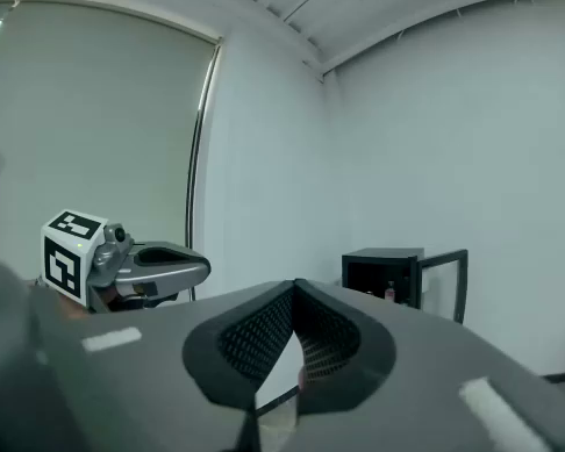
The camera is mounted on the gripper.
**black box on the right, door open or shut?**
Its door is open

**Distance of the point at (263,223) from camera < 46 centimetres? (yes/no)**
no

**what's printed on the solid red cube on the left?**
Cube is white, with black square markers

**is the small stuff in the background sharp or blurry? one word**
Blurry

